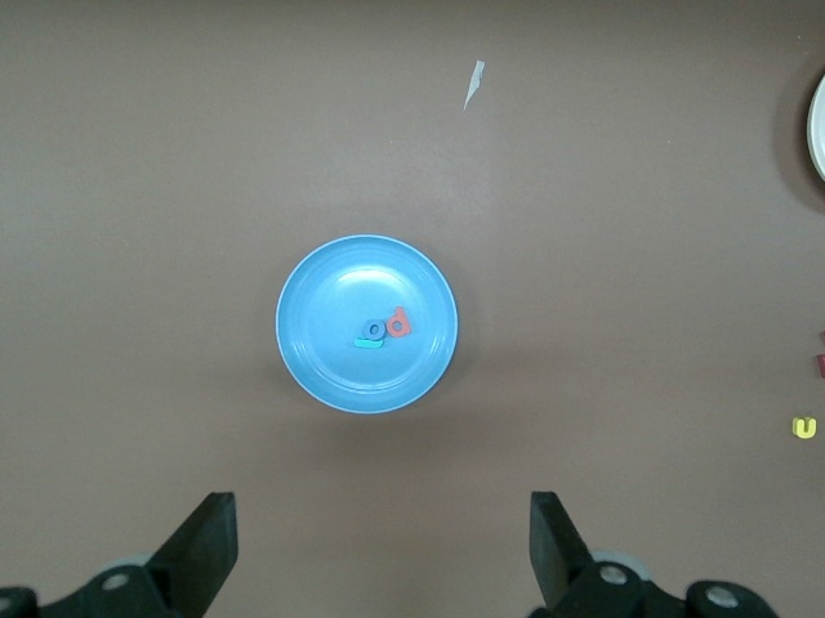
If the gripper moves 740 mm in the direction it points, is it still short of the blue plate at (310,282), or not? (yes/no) No
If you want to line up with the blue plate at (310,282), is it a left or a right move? Left, no doubt.
